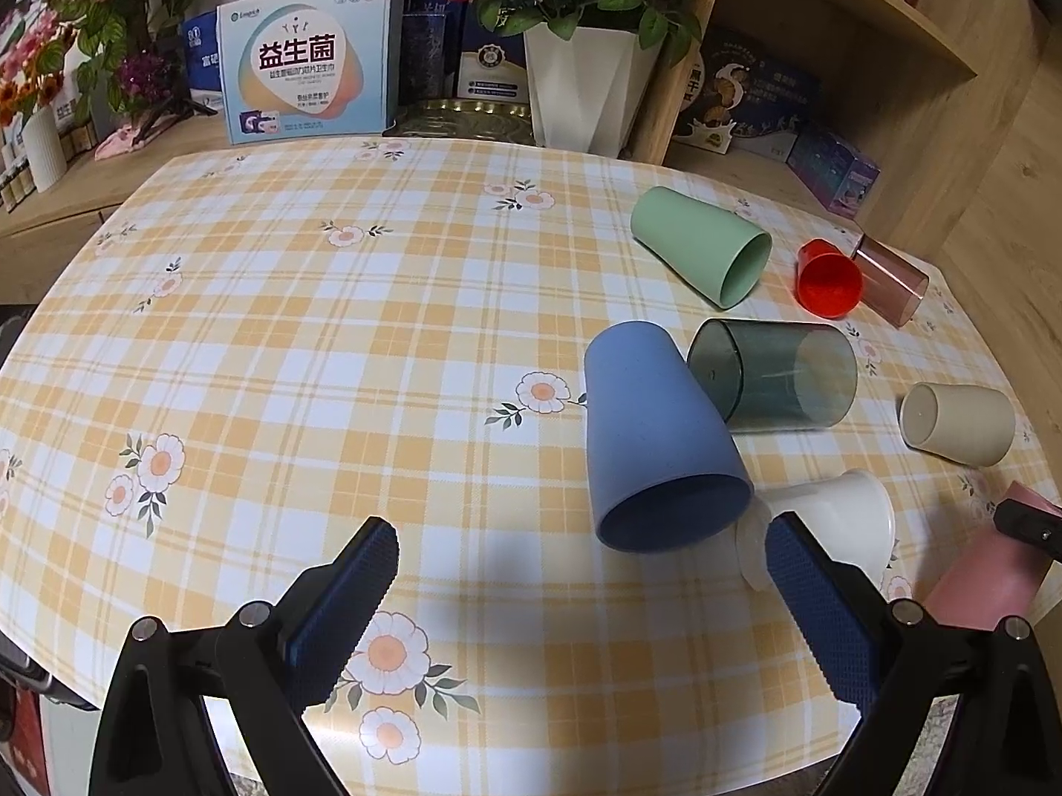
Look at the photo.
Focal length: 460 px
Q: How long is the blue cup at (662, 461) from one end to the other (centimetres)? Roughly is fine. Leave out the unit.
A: 12
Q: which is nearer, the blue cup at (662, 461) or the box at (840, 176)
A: blue cup
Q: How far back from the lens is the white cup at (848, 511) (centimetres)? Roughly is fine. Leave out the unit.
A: 19
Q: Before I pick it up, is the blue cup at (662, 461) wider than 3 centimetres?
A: Yes
